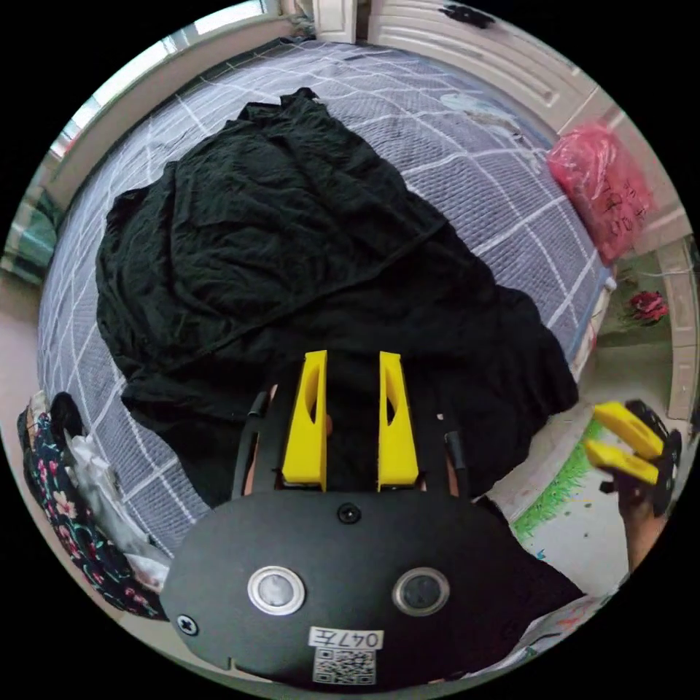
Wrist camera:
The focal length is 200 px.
the spot at (301, 204) camera depth - 205 millimetres.
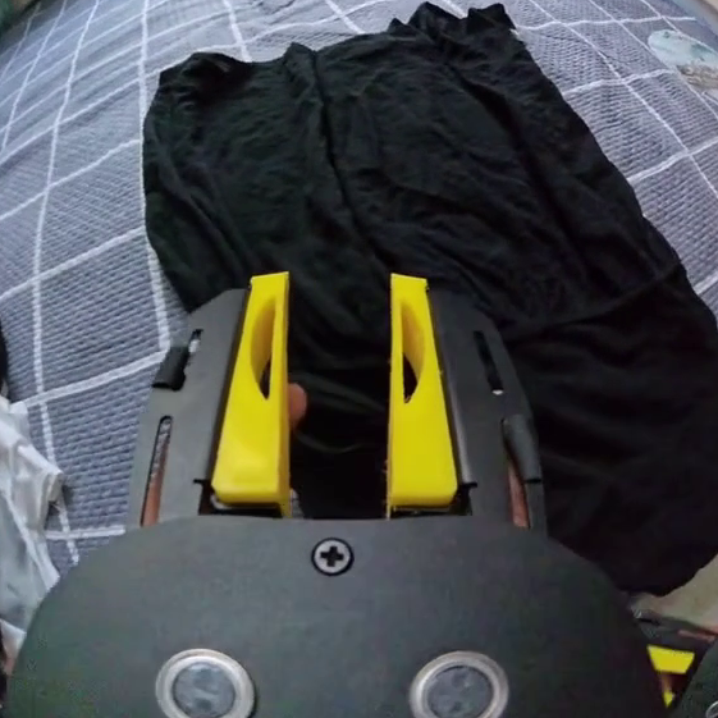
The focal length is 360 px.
the spot at (250, 146) camera depth - 361 millimetres.
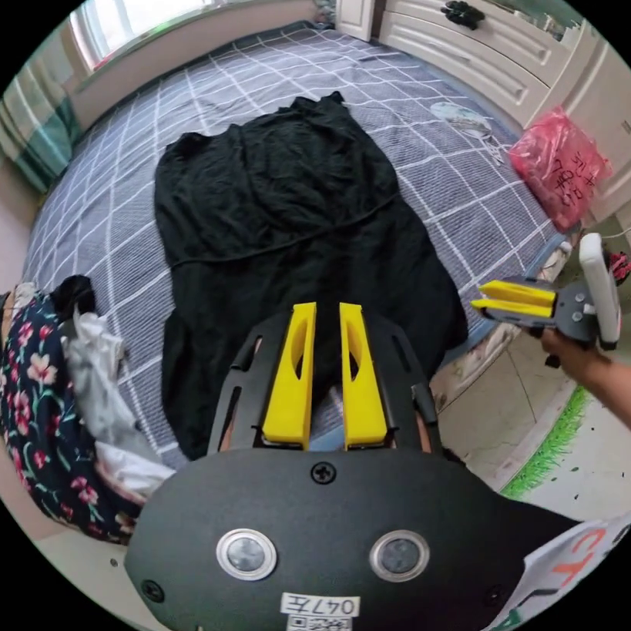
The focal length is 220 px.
the spot at (258, 263) camera depth - 359 millimetres.
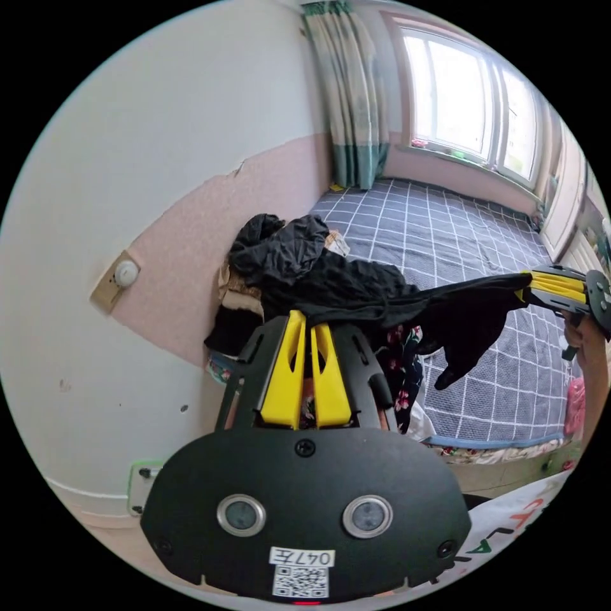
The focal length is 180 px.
the spot at (175, 324) camera depth - 588 millimetres.
